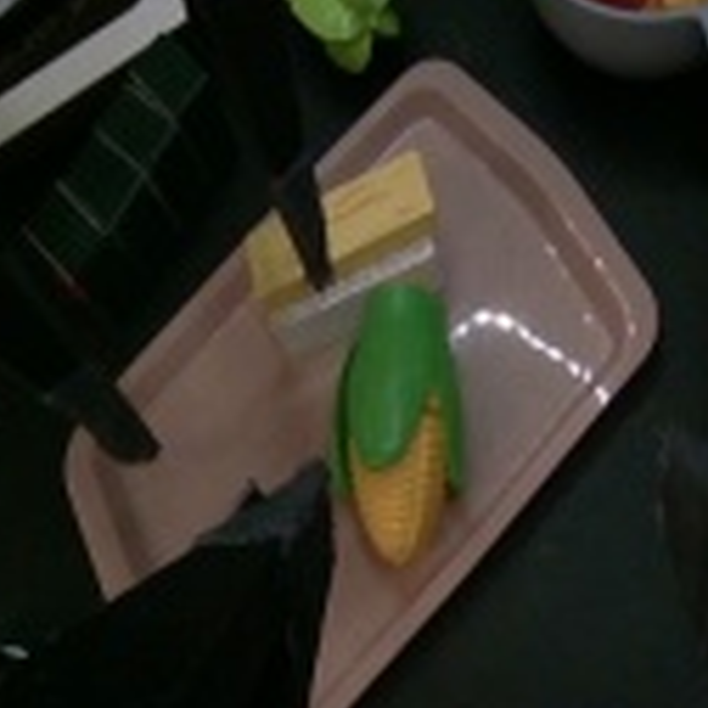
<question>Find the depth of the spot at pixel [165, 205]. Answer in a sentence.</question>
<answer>The depth is 16.0 inches.</answer>
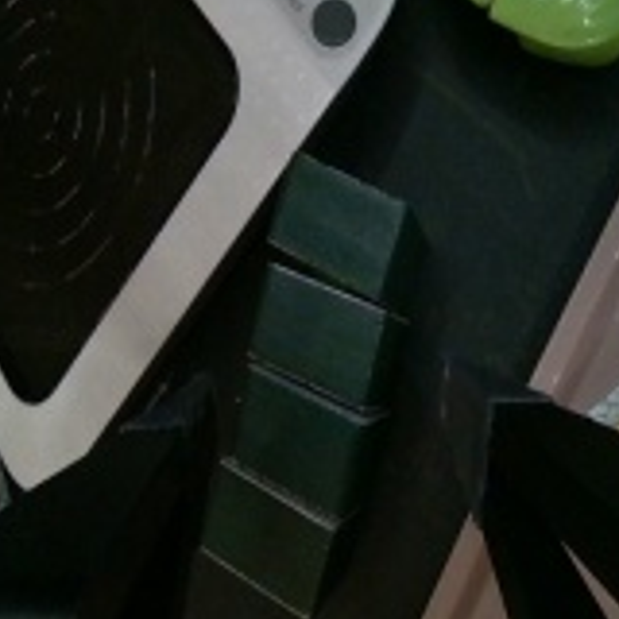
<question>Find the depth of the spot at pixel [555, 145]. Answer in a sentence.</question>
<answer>The depth is 7.5 inches.</answer>
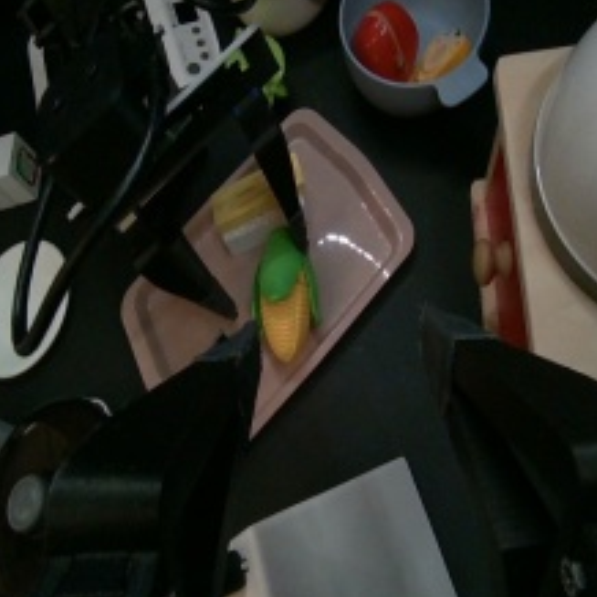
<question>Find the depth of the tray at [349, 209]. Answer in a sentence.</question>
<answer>The depth is 14.3 inches.</answer>
